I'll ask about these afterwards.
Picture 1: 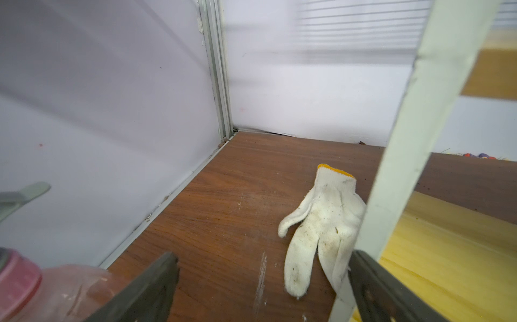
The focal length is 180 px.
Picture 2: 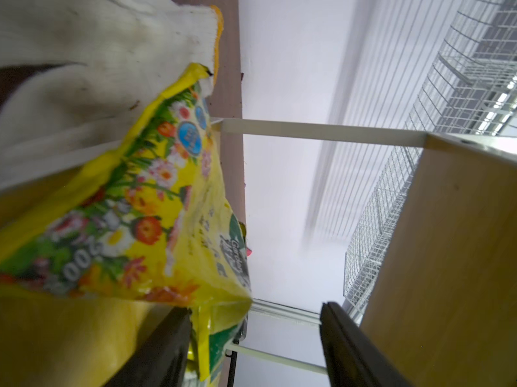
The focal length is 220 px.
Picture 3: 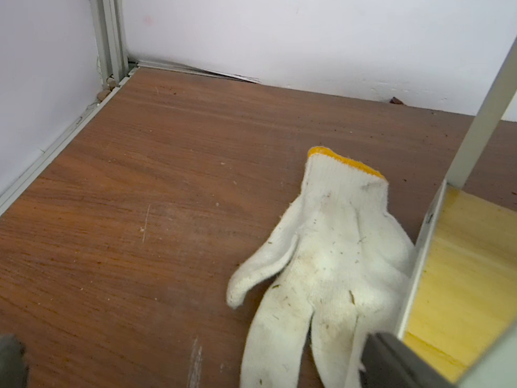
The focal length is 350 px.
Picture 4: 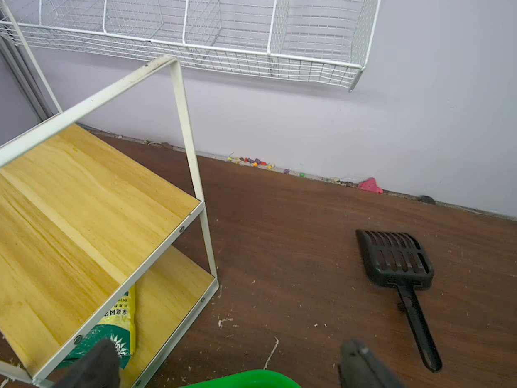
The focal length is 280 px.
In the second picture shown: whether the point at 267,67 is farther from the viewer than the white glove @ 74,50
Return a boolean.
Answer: true
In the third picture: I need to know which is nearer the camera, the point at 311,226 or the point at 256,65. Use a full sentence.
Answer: Weighing the point at 311,226 against the point at 256,65 for camera distance, the nearer is the point at 311,226.
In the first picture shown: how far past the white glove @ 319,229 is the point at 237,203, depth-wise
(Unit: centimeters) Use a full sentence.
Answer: Measured from the camera, the point at 237,203 sits behind the white glove @ 319,229 by 6.1 cm.
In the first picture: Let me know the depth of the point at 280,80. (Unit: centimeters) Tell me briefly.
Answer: The point at 280,80 sits 45.1 cm from the camera.
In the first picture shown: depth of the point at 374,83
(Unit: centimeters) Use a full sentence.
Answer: Judging by eye, the point at 374,83 is 39.7 cm from the camera.
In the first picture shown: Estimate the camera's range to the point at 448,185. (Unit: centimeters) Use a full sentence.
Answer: The point at 448,185 has a depth from the camera of 30.4 cm.
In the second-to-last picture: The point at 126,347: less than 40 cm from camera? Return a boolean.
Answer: true
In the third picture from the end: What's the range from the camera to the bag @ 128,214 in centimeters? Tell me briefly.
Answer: The bag @ 128,214 is at a depth of 6.5 cm.
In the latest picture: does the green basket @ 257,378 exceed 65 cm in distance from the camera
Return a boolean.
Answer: false
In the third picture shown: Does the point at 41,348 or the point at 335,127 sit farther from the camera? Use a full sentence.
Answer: Depth comparison of the point at 41,348 and the point at 335,127: the farther is the point at 335,127.
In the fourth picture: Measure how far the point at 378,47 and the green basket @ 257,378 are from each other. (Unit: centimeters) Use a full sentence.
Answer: Taking depth into account, the point at 378,47 and the green basket @ 257,378 are 47.6 cm apart.
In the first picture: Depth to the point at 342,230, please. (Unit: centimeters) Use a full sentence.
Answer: The distance between the lens and the point at 342,230 is 22.2 cm.
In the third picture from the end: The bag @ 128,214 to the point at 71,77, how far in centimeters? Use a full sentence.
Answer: The bag @ 128,214 and the point at 71,77 sit about 6.4 cm from each other.
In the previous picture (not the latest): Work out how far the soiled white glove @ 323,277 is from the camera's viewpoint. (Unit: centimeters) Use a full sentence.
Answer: The camera sees the soiled white glove @ 323,277 at a depth of 23.7 cm.
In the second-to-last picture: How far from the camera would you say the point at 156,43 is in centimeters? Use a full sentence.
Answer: Measured from the camera, the point at 156,43 is 45.3 cm away.
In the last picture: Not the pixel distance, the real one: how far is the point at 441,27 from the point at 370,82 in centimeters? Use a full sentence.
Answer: Taking depth into account, the point at 441,27 and the point at 370,82 are 10.9 cm apart.
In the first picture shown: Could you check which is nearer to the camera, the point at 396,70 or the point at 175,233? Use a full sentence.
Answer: Measured from the camera, the closer of the point at 396,70 and the point at 175,233 is the point at 175,233.
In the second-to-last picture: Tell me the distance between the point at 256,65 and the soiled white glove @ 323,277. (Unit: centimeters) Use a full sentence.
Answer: The direct distance between the point at 256,65 and the soiled white glove @ 323,277 works out to 30.1 cm.
